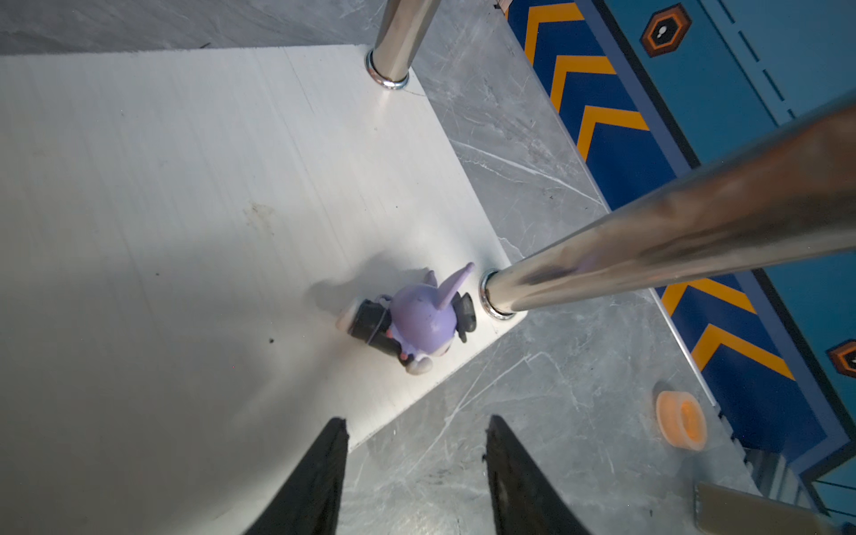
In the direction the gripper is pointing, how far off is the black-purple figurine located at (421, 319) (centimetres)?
around 4.0 centimetres

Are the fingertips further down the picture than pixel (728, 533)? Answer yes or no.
no

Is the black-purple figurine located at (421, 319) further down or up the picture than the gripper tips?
up

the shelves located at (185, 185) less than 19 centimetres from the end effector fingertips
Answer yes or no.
yes

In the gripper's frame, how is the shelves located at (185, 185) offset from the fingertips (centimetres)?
left by 10.4 centimetres, up by 5.6 centimetres, forward by 7.2 centimetres

